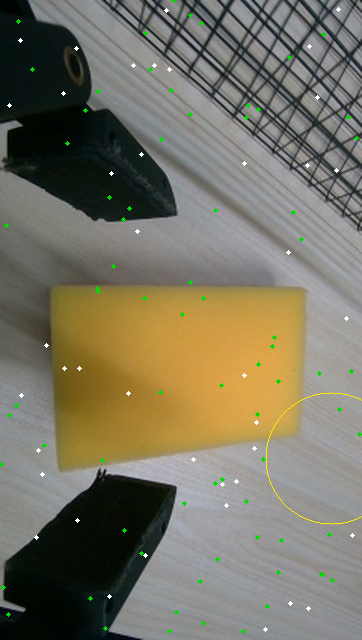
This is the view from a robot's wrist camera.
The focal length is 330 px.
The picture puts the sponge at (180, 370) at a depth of 0.132 m.
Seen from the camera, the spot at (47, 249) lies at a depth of 0.142 m.
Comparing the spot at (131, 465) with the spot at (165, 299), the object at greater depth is the spot at (131, 465).
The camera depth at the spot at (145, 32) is 0.143 m.
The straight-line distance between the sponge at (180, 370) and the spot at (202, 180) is 0.092 m.
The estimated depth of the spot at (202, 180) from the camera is 0.158 m.
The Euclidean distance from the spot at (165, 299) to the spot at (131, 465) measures 0.090 m.
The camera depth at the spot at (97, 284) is 0.149 m.
